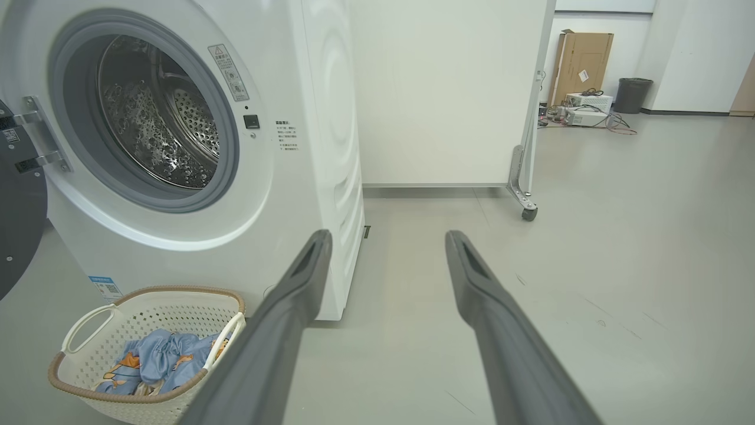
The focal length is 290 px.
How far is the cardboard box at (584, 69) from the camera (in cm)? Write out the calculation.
Real size ≈ 44.1 cm
Edges: (554, 64), (604, 73)
Size in pixels = sqrt((604 - 554)^2 + (73 - 64)^2) = 51 px
Depth = focal length * real size / size in pixels = 290 * 44.1 / 51 = 250.8 cm
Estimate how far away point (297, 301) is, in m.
0.080
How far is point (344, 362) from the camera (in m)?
0.590
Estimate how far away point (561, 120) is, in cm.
222.1
